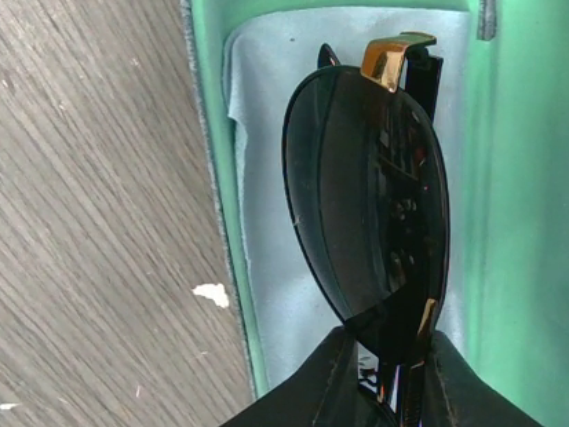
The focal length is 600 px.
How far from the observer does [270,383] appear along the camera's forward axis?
0.182m

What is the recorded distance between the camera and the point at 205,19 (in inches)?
5.26

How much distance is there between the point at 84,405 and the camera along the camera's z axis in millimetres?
178

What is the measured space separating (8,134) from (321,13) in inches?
2.96

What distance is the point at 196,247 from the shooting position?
0.166m

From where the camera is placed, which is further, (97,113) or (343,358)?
(97,113)

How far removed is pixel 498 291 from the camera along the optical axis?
6.19 inches

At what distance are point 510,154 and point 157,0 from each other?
0.287ft

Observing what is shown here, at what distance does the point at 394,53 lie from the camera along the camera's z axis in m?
0.109

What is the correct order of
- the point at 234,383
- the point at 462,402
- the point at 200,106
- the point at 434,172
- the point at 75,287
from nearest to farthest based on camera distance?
the point at 462,402 → the point at 434,172 → the point at 200,106 → the point at 75,287 → the point at 234,383

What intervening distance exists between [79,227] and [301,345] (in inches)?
2.66

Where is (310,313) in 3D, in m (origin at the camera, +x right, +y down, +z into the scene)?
(0.008, 0.029, 0.173)

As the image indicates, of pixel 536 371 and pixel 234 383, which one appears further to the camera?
pixel 234 383

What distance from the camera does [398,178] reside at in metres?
0.115

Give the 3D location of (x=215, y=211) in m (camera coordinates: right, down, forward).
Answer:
(-0.017, 0.000, 0.162)

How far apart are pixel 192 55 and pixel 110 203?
0.045m

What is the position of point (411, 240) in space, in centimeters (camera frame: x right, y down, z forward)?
(2.5, 0.5, 11.7)

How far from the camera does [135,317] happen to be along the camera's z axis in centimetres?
17.1

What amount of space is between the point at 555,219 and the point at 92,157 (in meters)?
0.109

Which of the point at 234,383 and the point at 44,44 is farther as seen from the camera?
the point at 234,383

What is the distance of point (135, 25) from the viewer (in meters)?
0.143

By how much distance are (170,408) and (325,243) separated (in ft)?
0.279

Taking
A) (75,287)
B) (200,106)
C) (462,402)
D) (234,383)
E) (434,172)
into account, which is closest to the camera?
(462,402)
